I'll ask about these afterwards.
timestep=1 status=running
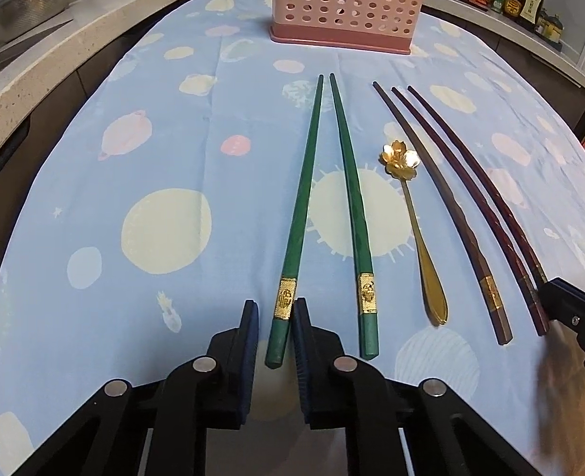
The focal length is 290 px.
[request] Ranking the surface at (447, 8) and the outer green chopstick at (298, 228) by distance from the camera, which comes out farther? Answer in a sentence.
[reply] In terms of distance to the camera, between the surface at (447, 8) and the outer green chopstick at (298, 228) the larger belongs to the surface at (447, 8).
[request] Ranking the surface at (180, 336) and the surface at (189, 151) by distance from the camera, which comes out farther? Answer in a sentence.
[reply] From the camera's viewpoint, the farther of the surface at (180, 336) and the surface at (189, 151) is the surface at (189, 151).
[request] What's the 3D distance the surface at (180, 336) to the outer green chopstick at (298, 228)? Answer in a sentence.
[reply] The 3D distance between the surface at (180, 336) and the outer green chopstick at (298, 228) comes to 7.8 centimeters.
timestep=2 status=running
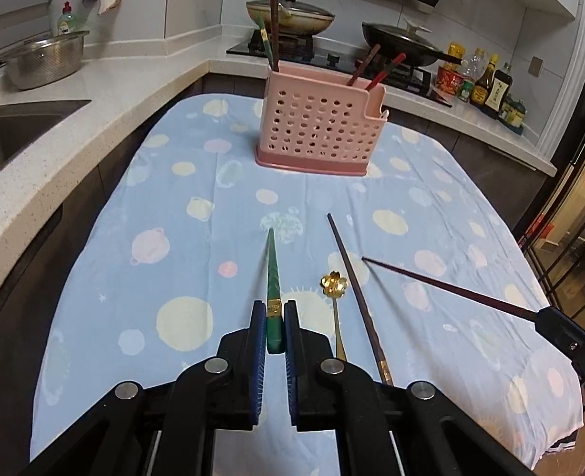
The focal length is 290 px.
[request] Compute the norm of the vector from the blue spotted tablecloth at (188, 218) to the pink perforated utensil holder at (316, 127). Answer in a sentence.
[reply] As the crow flies, the blue spotted tablecloth at (188, 218) to the pink perforated utensil holder at (316, 127) is 21.8 centimeters.
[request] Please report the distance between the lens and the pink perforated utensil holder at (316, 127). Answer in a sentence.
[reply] The range from the camera to the pink perforated utensil holder at (316, 127) is 39.6 centimeters.
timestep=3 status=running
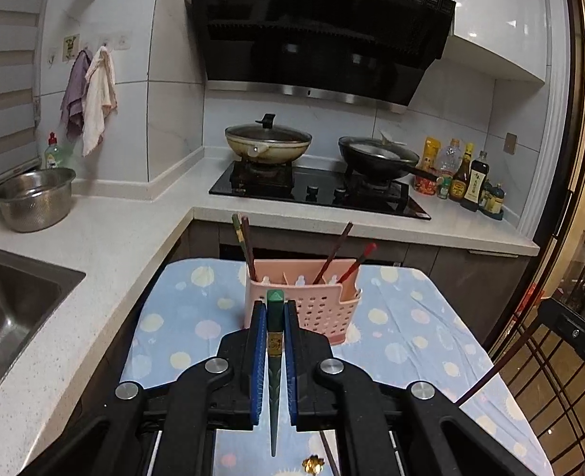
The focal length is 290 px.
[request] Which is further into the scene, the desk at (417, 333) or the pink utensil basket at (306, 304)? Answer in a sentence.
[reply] As for the desk at (417, 333) and the pink utensil basket at (306, 304), the farther away is the desk.
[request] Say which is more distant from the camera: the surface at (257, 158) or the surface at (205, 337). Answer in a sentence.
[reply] Of the surface at (257, 158) and the surface at (205, 337), the one sitting further away is the surface at (257, 158).
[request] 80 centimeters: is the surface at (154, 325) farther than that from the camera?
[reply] no
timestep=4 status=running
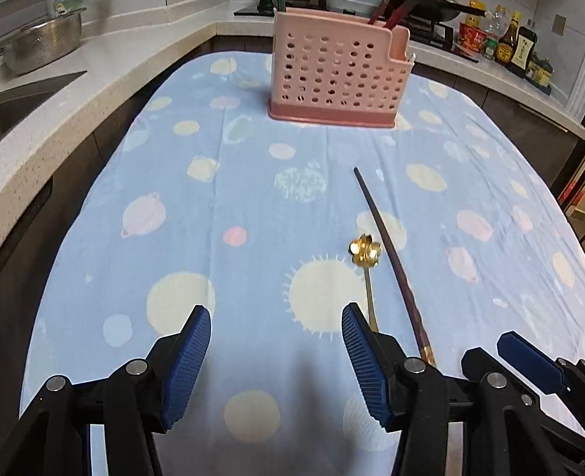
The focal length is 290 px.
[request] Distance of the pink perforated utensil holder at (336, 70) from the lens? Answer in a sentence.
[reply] The z-distance from the camera to the pink perforated utensil holder at (336, 70) is 31.5 centimeters.
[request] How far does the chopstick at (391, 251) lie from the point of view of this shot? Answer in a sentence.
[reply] In camera coordinates, the chopstick at (391, 251) has a depth of 24.2 centimeters.
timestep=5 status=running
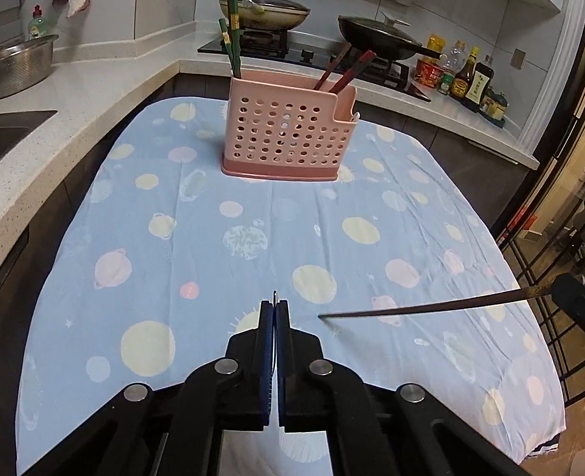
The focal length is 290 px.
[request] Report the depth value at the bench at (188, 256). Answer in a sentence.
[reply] The z-distance from the camera to the bench at (188, 256) is 29.8 centimeters.
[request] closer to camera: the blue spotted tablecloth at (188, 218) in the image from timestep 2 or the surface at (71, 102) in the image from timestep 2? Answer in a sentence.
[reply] Between the blue spotted tablecloth at (188, 218) in the image from timestep 2 and the surface at (71, 102) in the image from timestep 2, the one that comes first in depth is the blue spotted tablecloth at (188, 218) in the image from timestep 2.
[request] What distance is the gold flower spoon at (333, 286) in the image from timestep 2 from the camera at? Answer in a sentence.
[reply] The z-distance from the camera to the gold flower spoon at (333, 286) in the image from timestep 2 is 29.2 centimeters.
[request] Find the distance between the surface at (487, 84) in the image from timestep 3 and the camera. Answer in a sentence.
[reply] The image puts the surface at (487, 84) in the image from timestep 3 at a depth of 112.0 centimeters.
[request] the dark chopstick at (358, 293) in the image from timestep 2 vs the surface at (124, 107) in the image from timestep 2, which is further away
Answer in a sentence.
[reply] Of the dark chopstick at (358, 293) in the image from timestep 2 and the surface at (124, 107) in the image from timestep 2, the more distant from the viewpoint is the surface at (124, 107) in the image from timestep 2.
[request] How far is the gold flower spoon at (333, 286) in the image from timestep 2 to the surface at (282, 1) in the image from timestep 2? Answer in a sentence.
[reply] The real-world distance between the gold flower spoon at (333, 286) in the image from timestep 2 and the surface at (282, 1) in the image from timestep 2 is approximately 96.4 centimeters.
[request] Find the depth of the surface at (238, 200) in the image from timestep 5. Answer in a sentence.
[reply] The camera is separated from the surface at (238, 200) in the image from timestep 5 by 37.7 centimeters.
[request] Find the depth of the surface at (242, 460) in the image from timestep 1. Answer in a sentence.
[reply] Along the camera's viewing axis, the surface at (242, 460) in the image from timestep 1 is 9.1 centimeters out.
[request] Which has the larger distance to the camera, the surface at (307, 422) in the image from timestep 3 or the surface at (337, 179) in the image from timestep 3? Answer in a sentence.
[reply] Of the two, the surface at (307, 422) in the image from timestep 3 and the surface at (337, 179) in the image from timestep 3, the farther is the surface at (337, 179) in the image from timestep 3.
